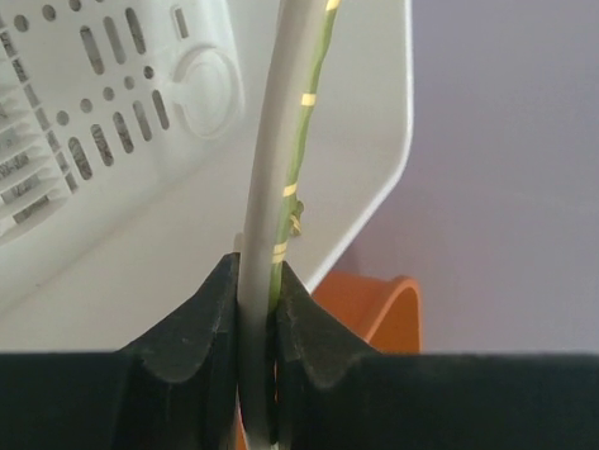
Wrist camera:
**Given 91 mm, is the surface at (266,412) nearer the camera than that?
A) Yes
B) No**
B

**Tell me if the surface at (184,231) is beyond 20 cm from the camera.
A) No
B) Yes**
B

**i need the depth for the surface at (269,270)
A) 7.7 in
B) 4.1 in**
B

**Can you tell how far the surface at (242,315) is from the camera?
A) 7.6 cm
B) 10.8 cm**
B

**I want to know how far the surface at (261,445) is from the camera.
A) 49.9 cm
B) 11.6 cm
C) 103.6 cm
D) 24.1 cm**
B

